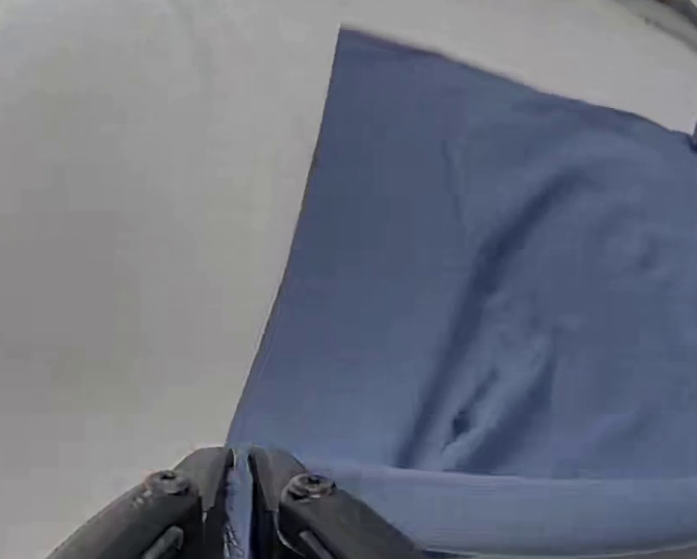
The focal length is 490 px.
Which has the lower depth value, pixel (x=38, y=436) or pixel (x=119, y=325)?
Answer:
pixel (x=38, y=436)
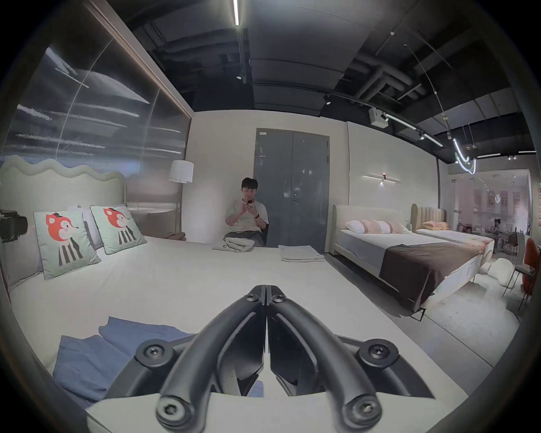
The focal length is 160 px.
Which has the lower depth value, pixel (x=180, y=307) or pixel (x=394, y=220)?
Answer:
pixel (x=180, y=307)
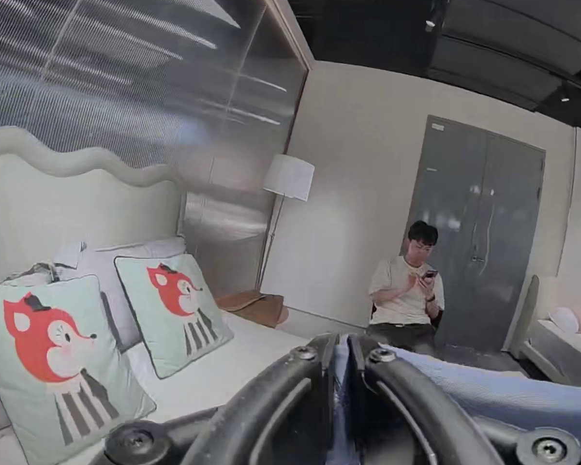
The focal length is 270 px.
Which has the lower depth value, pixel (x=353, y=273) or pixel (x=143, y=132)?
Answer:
pixel (x=143, y=132)
